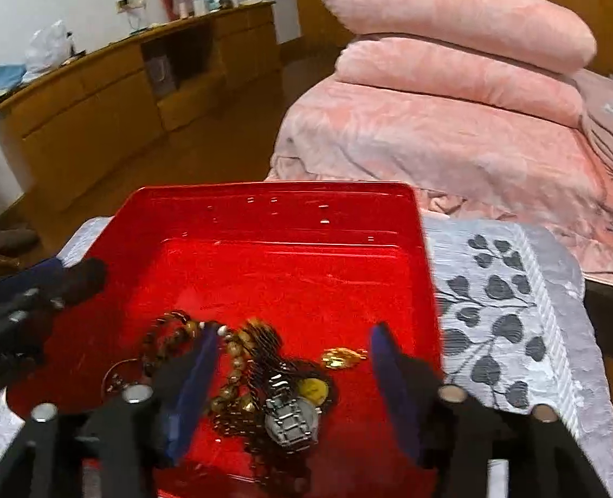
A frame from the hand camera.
Looking through the camera, the spot at (528, 162) is about 0.50m away.
The depth of the spot at (307, 17) is 3.13m.
The camera is separated from the spot at (375, 400) by 0.19m.
Of the spot at (135, 22) and the spot at (170, 290), the one farther from the camera is the spot at (135, 22).
The spot at (236, 345) appears at a camera distance of 0.22m.
From the viewpoint of this photo, the spot at (105, 118) is 1.30m away.
As the crow flies, the spot at (375, 400) to the spot at (135, 22) is 2.40m.
